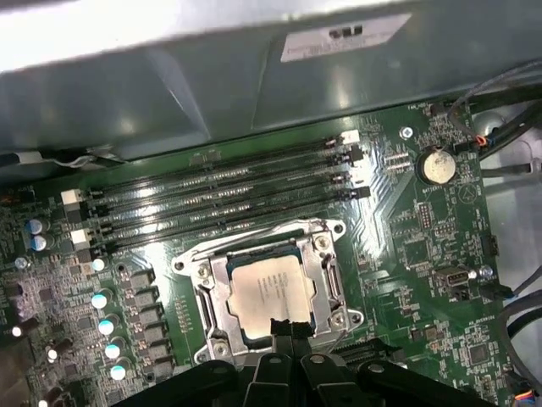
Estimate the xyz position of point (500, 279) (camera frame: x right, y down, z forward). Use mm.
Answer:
(157, 49, 227)

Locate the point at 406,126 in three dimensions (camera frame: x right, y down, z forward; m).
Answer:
(0.081, -0.049, 0.201)

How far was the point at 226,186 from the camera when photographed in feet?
0.630

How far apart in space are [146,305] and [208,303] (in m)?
0.036

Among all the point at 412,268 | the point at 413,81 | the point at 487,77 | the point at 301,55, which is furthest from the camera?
the point at 412,268

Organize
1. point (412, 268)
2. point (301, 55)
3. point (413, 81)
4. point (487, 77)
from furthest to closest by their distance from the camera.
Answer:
point (412, 268), point (487, 77), point (413, 81), point (301, 55)

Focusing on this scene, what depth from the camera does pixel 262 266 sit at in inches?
7.48

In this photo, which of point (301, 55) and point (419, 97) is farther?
point (419, 97)

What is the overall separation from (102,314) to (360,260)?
6.09 inches

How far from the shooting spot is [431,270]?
0.685 feet

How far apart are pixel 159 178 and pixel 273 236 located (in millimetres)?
73

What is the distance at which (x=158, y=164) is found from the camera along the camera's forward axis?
0.620ft

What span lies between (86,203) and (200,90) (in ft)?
0.369

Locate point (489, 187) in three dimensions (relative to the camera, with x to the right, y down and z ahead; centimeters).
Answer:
(14.9, -1.4, 22.6)

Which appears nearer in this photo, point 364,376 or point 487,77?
point 364,376

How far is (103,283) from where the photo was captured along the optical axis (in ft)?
0.625

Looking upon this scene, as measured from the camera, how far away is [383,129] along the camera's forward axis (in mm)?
201

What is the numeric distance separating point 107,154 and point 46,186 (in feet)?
0.140

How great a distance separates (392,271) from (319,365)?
0.111m

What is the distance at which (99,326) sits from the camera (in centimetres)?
18.3

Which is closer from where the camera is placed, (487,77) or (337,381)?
(337,381)

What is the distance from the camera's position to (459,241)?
21.0cm

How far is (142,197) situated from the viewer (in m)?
0.188
